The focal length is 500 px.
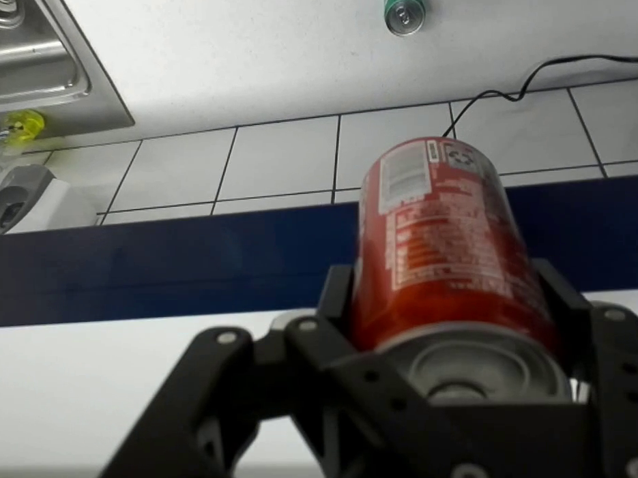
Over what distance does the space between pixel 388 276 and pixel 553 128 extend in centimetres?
78.1

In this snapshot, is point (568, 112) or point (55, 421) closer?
point (55, 421)

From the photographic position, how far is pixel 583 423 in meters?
0.086

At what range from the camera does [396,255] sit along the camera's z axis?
14.0 centimetres

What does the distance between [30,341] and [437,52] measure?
29.33 inches

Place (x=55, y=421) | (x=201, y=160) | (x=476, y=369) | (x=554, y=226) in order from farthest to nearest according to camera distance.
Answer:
(x=201, y=160)
(x=55, y=421)
(x=554, y=226)
(x=476, y=369)

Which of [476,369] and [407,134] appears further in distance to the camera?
[407,134]

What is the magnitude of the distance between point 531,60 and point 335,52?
1.090 feet

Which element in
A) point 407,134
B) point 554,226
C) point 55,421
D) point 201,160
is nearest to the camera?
point 554,226

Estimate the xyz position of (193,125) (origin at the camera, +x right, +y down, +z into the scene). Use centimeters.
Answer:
(-24.4, -22.3, 98.4)

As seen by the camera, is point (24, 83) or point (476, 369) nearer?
point (476, 369)

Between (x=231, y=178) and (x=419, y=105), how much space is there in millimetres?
367

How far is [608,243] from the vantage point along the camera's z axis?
235 millimetres

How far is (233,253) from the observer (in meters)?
0.282

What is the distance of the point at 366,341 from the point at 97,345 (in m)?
0.212

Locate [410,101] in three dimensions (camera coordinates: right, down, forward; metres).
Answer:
(0.168, -0.252, 0.904)

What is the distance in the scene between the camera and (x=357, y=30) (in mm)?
808

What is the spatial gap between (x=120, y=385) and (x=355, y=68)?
68.8 centimetres

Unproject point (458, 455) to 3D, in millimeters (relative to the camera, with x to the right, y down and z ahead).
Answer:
(20, 32, 72)

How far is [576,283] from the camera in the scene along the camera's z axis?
22.4cm

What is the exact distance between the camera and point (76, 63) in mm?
899

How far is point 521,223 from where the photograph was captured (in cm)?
25.3

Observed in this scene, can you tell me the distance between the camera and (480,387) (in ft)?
0.403
